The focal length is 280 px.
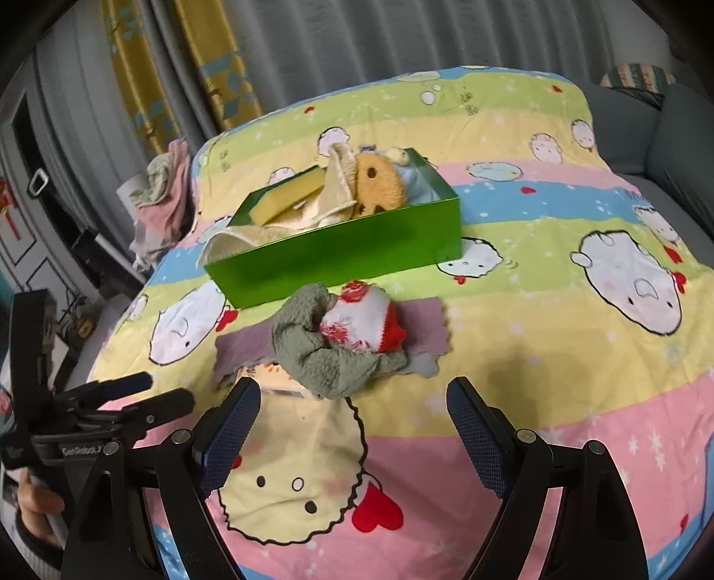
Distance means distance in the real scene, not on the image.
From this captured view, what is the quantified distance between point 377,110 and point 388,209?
37.8 cm

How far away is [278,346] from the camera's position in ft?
0.633

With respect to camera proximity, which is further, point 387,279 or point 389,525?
point 387,279

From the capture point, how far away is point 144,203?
1.862 feet

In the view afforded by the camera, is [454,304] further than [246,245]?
No

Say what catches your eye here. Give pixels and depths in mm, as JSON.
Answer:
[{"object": "green box", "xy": [338, 256], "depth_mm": 265}, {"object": "green-grey cloth", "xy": [325, 357], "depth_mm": 182}, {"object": "striped cartoon sheet", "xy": [557, 357], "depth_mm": 162}, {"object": "purple cloth", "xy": [245, 348], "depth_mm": 226}]

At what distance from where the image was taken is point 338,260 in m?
0.268

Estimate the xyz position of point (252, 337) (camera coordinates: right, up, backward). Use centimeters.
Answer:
(-9.0, -2.9, -23.2)

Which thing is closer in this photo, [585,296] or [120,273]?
[585,296]

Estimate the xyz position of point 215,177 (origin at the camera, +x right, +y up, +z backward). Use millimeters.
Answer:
(-346, 318, -571)

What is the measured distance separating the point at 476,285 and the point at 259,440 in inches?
8.98

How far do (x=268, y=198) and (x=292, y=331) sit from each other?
0.163 meters

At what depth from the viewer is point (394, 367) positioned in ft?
0.600

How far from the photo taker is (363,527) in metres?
0.122

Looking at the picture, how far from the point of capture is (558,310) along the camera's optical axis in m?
0.187

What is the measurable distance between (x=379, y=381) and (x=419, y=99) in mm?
548

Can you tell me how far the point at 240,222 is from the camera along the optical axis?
353mm

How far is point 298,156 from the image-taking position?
0.523 metres
